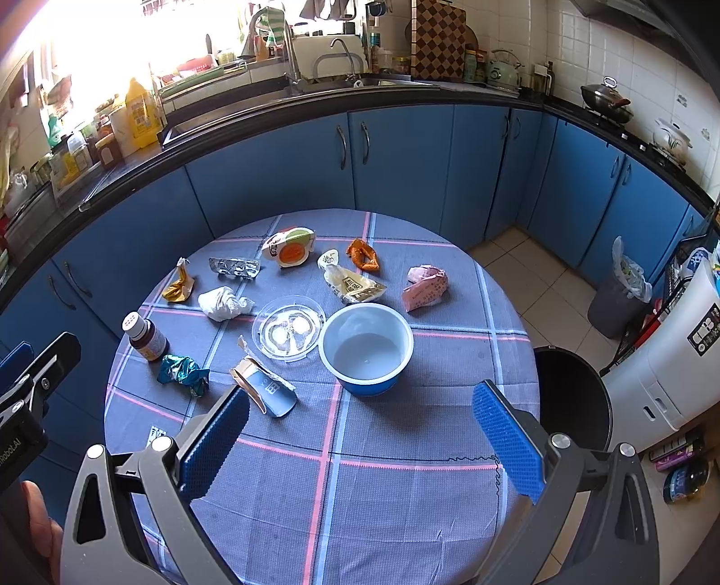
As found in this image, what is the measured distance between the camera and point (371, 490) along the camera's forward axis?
0.666 ft

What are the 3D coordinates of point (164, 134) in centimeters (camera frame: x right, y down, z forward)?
(-50.9, -44.4, 47.9)

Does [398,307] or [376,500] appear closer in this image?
[376,500]

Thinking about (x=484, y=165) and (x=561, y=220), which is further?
(x=561, y=220)

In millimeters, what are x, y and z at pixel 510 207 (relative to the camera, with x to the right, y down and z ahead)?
(771, -503, 1200)

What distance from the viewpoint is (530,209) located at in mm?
1234

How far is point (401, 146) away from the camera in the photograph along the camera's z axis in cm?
64.8

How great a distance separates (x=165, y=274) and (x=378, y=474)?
582mm

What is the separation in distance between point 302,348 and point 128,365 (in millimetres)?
272

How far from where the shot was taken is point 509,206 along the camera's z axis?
1.195 m

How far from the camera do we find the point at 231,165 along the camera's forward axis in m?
0.454

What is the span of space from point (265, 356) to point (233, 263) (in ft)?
0.480

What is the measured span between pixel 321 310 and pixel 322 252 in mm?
111

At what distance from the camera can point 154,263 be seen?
18.62 inches

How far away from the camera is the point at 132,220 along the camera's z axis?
0.387 m

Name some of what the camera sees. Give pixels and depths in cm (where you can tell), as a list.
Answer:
- pink wrapper (425,288): 31.6 cm
- clear plastic lid (290,332)
- lined grey bin (622,297)
- blue bowl (366,349): 29.2 cm
- black bin (572,395): 35.5 cm

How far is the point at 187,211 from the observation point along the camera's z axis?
1.507ft

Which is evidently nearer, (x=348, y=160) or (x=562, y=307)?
(x=348, y=160)
